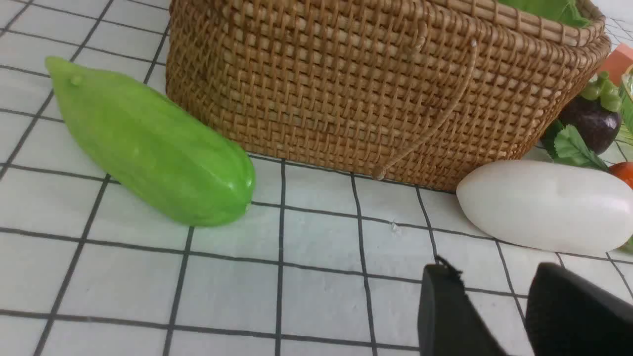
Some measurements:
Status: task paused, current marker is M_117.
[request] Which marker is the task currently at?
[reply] The task is currently at marker M_117.
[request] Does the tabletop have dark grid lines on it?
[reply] Yes, it does.
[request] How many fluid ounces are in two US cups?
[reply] Two US cups are 16 fluid ounces.
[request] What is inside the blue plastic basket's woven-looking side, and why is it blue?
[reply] The basket isn't blue plastic; it is brown and woven like wicker.
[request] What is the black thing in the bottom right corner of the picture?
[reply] Part of the gripper
[request] camera to the radish @ (544, 205) distance pls
In mm, please.
[reply] 280
